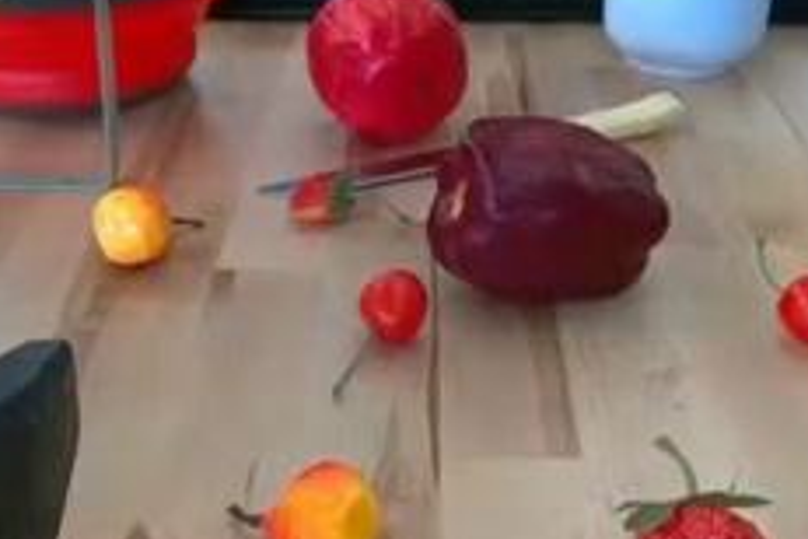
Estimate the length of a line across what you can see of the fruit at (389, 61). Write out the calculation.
True size ≈ 7.6 cm
Opposite edges: (309, 61), (466, 61)
Size in the image = 466 - 309 = 157 px
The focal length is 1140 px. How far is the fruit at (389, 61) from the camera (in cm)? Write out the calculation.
Depth = focal length * true size / size in the image = 1140 * 7.6 / 157 = 55.2 cm
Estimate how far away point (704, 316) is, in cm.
42.7
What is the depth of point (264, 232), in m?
0.48
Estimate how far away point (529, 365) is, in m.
0.40
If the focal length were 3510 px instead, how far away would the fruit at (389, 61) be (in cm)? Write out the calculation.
Depth = focal length * true size / size in the image = 3510 * 7.6 / 157 = 169.9 cm
